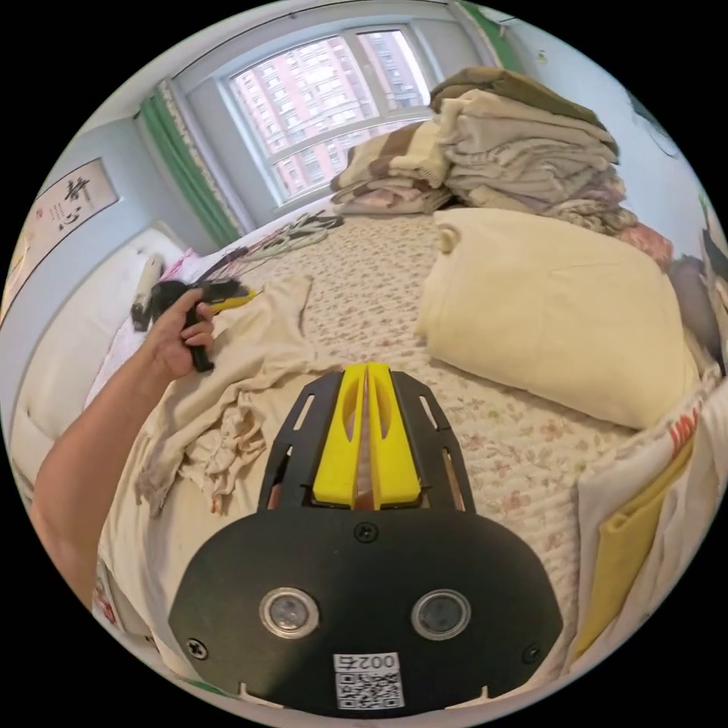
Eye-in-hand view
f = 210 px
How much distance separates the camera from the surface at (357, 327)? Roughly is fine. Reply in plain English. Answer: Estimated at 0.27 m.
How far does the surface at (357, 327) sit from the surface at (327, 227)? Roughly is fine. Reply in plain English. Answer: Around 0.49 m, point to point.
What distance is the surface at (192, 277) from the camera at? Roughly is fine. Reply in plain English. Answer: Close to 1.03 m.
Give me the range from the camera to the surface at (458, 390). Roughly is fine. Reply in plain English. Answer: Estimated at 0.17 m.
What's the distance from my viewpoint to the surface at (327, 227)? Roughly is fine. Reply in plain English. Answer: Estimated at 0.56 m.
